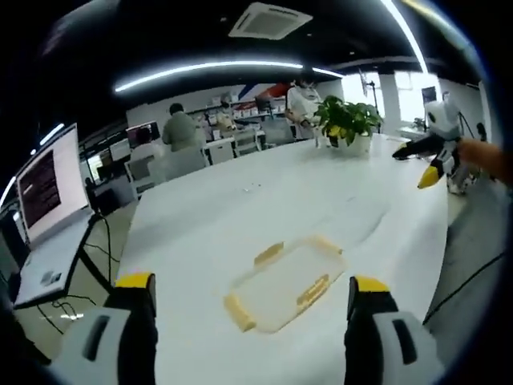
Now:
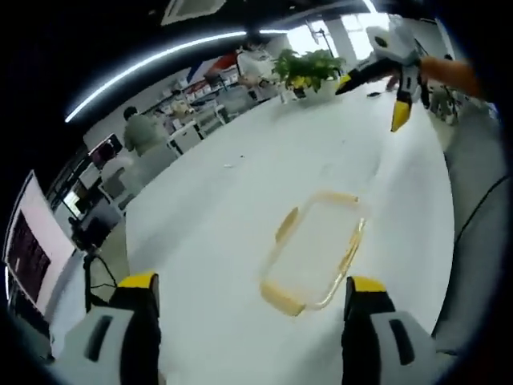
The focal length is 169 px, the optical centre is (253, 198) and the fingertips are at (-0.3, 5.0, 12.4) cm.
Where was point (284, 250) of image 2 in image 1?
[259, 275]
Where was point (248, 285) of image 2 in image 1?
[216, 292]
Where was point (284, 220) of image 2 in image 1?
[268, 249]
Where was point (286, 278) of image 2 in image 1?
[250, 297]
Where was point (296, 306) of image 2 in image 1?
[247, 322]
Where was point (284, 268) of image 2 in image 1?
[252, 289]
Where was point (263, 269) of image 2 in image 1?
[234, 284]
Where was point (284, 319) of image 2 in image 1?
[236, 331]
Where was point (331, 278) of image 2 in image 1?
[288, 311]
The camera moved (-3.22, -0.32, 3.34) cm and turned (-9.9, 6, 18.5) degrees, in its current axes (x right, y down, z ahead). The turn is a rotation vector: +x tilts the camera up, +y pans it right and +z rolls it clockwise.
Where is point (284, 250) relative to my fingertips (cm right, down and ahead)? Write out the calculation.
Match in image 1: (259, 275)
Lens distortion: small
Without the rotation = (259, 275) rotated by (9.9, -6, -18.5) degrees = (260, 239)
Parallax in x = 260 - 284 = -24 px
Pixels from centre = 260 - 253 = 7 px
Depth = (focal length · move right - pixels from centre · move ahead) / parallax = (169 · (-3.22) - 7 · 3.34) / (-24) = (-544.18 - 23.38) / (-24) = -567.56 / (-24) = 23.6 cm
Right of the camera ≈ 4.6 cm
Down from the camera ≈ 7.6 cm
Offset = (right, down, depth) - fingertips = (4.6, 7.6, 23.6) - (-0.3, 5.0, 12.4) = (4.9, 2.6, 11.2) cm
Would closing now pinch that exact spot? no
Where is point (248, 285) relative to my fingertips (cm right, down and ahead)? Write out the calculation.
Match in image 1: (216, 292)
Lens distortion: significant, but it mostly cancels in the depth
Without the rotation = (216, 292) rotated by (9.9, -6, -18.5) degrees = (227, 267)
Parallax in x = 227 - 248 = -21 px
Pixels from centre = 227 - 253 = -26 px
Depth = (focal length · move right - pixels from centre · move ahead) / parallax = (169 · (-3.22) - (-26) · 3.34) / (-21) = (-544.18 - (-86.84)) / (-21) = -457.34 / (-21) = 21.8 cm
Right of the camera ≈ -0.8 cm
Down from the camera ≈ 12.4 cm
Offset = (right, down, depth) - fingertips = (-0.8, 12.4, 21.8) - (-0.3, 5.0, 12.4) = (-0.5, 7.4, 9.4) cm
Would closing now pinch that exact spot? no
